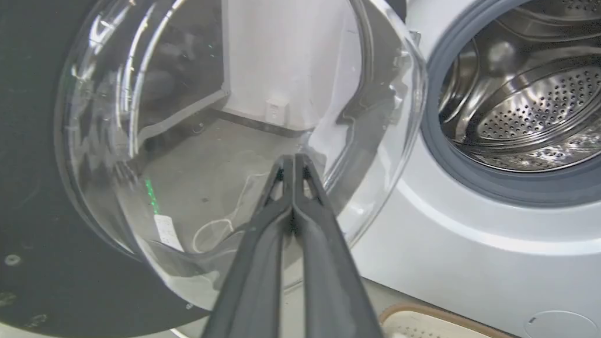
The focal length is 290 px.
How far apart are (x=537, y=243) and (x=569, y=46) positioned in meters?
0.45

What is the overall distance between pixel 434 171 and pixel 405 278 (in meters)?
0.26

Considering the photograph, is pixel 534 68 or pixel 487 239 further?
pixel 534 68

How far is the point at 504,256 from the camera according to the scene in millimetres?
480

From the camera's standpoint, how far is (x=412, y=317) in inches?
18.63

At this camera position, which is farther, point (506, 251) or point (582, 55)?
point (582, 55)

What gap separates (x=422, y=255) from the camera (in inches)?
21.90

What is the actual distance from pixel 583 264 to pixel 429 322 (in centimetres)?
25.4

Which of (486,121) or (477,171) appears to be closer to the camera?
(477,171)

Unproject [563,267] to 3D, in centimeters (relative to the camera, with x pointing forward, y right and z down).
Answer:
(44.5, 41.7, 15.7)

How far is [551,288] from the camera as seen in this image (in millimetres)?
474

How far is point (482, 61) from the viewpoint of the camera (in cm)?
65.2

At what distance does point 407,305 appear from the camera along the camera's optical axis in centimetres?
47.7

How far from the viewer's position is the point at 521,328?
547 millimetres

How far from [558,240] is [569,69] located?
1.361ft

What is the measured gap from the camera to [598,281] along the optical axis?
16.97 inches

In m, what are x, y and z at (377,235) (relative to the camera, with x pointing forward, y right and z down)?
(0.577, 0.153, 0.132)

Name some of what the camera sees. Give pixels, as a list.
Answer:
- glass bowl (209, 79)
